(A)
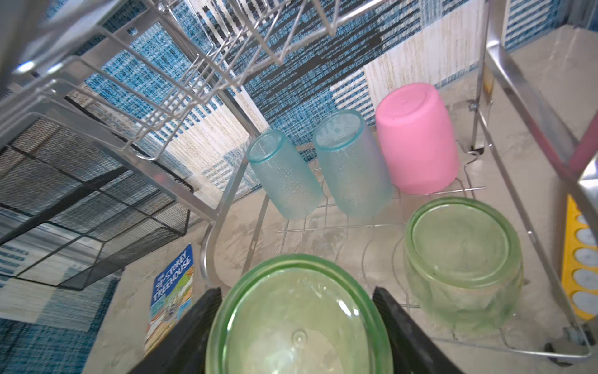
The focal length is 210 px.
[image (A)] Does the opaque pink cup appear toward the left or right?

Right

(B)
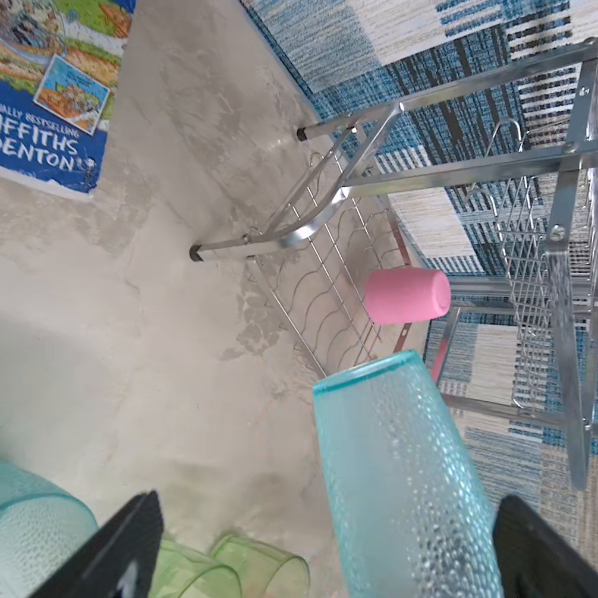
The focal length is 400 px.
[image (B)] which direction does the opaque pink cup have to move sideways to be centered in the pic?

Left

